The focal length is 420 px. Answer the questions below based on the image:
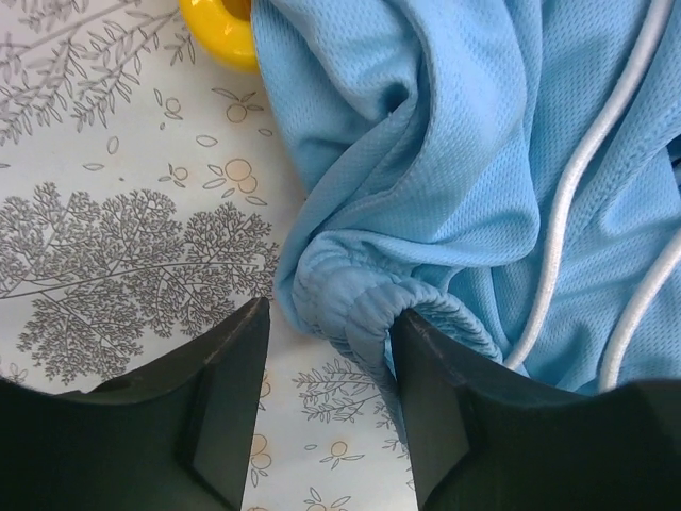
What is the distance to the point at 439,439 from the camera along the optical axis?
0.079 meters

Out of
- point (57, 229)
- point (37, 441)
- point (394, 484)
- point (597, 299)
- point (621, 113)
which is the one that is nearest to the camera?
point (37, 441)

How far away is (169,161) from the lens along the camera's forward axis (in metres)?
0.179

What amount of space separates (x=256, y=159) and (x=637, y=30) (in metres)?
0.141

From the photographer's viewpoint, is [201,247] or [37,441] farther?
[201,247]

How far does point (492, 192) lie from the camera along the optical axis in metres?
0.136

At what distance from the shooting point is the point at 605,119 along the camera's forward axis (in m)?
0.131

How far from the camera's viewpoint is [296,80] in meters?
0.123

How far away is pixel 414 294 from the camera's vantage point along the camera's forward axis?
0.126m

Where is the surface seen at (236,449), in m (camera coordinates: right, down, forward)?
(-0.023, 0.046, 0.100)

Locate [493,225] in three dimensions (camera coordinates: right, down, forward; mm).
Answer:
(55, -12, 143)

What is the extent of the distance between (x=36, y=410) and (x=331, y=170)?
0.346 ft

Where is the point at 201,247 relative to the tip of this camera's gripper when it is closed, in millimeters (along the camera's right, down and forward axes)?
(-57, -23, 37)

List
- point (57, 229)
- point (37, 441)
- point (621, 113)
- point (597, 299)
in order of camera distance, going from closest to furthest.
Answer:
1. point (37, 441)
2. point (621, 113)
3. point (597, 299)
4. point (57, 229)

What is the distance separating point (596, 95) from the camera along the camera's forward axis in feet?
0.432

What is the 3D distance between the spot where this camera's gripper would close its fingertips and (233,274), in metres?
0.061

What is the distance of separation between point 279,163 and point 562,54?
4.47 inches

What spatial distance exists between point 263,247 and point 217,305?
0.111ft

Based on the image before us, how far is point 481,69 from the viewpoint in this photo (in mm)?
112

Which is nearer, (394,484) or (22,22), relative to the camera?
(22,22)

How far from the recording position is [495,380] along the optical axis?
0.078m

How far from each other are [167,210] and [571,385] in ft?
0.598

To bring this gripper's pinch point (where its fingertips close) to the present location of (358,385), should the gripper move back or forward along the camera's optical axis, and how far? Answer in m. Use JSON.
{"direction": "forward", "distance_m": 0.059}

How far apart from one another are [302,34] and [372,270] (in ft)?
0.236

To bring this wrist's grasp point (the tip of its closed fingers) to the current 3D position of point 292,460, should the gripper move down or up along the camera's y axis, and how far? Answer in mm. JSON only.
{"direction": "down", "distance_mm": 83}

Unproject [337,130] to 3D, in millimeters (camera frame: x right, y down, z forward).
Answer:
(2, -40, 131)

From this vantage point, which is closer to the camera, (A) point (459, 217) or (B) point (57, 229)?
(A) point (459, 217)
